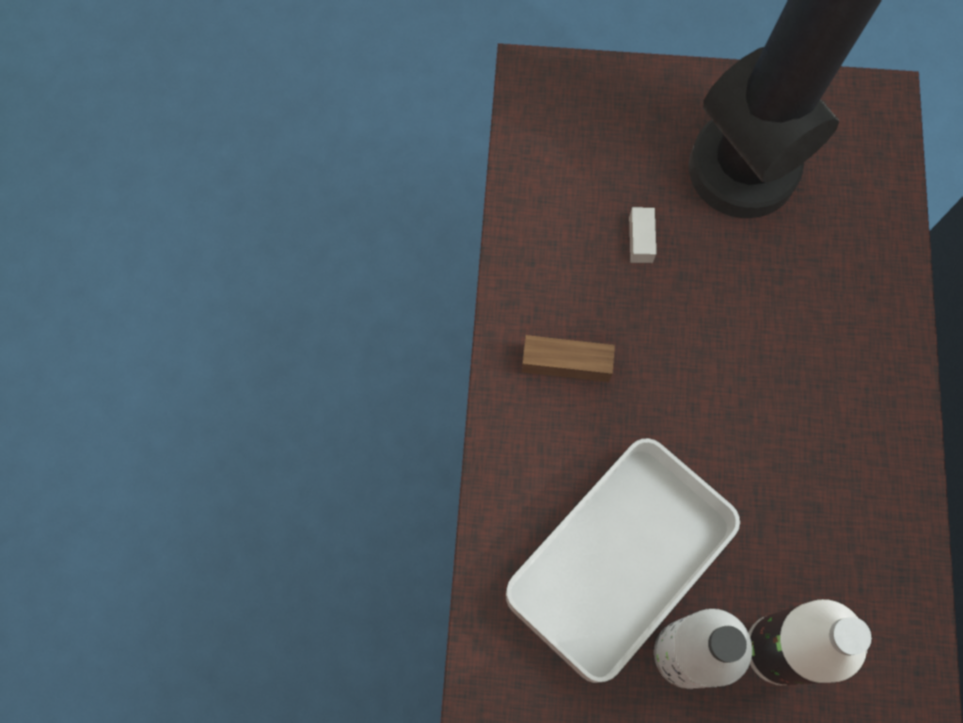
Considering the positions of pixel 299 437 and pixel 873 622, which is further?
pixel 299 437

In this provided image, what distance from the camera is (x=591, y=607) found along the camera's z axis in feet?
3.456

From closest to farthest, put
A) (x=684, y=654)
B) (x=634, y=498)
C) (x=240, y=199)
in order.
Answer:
(x=684, y=654) → (x=634, y=498) → (x=240, y=199)

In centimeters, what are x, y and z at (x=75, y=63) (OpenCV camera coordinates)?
(-85.7, -62.9, 217.9)

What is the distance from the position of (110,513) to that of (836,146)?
138.3 centimetres

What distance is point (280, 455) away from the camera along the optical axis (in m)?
1.913

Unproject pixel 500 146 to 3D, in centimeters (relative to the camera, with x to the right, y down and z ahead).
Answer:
(2.3, -25.5, 122.5)

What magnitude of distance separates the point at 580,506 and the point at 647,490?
0.089 metres

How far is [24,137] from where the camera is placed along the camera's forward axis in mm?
2123

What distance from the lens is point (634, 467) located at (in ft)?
3.608

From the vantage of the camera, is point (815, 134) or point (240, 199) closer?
point (815, 134)

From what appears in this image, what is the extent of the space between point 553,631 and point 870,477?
0.377 metres

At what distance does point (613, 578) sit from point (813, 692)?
0.738 feet

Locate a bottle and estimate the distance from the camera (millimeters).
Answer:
(703, 650), 890 millimeters

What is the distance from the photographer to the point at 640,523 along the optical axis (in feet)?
3.545

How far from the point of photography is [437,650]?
1.804 meters

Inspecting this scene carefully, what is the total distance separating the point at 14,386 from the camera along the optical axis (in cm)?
195.4

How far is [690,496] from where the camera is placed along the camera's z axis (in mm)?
1090
